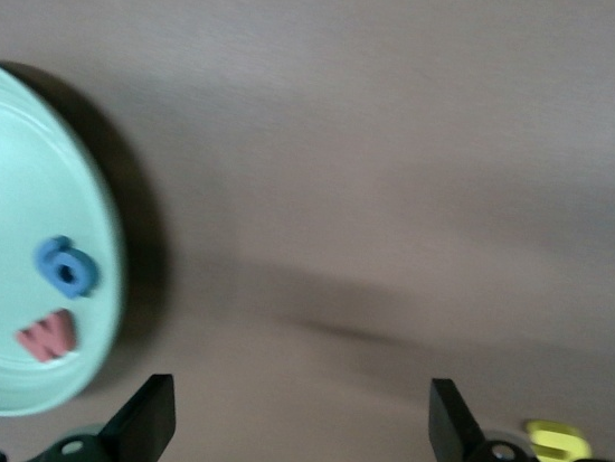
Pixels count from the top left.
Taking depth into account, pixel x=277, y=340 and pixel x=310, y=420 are 5 cm apart.
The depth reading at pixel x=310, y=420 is 24 cm.
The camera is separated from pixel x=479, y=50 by 18 cm.
